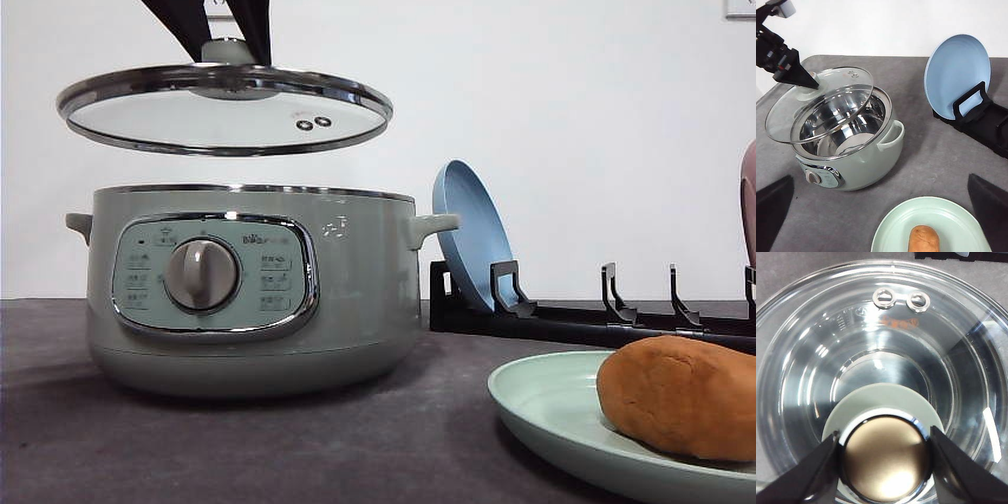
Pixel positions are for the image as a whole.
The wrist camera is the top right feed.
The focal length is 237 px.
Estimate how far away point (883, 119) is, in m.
0.520
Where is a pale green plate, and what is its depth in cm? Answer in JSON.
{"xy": [939, 212], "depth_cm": 45.2}
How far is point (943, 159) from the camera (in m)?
0.543
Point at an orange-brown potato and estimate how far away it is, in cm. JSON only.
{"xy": [923, 239], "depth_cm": 38.6}
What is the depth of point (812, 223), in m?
0.512
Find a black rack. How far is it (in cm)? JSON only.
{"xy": [1002, 131], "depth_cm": 53.9}
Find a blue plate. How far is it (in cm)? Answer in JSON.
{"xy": [957, 73], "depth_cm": 59.1}
